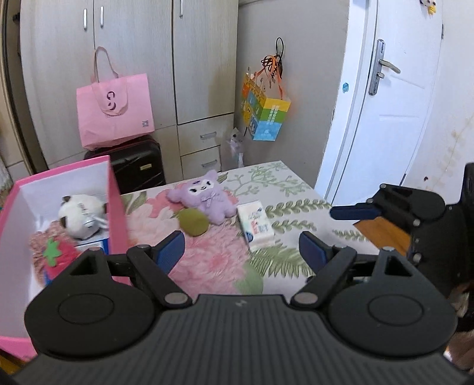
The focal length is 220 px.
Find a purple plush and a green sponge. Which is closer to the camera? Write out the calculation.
Purple plush: pixel (204, 194), depth ≈ 37.5 cm
Green sponge: pixel (193, 221), depth ≈ 33.0 cm
Compare the depths: 33.0 < 37.5
Closer to the camera: green sponge
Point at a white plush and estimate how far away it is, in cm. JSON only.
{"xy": [81, 213], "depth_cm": 27.4}
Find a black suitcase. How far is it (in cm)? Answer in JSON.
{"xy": [137, 165], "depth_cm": 81.0}
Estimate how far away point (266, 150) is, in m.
1.081
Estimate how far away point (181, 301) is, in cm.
5.7
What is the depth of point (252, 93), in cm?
85.9
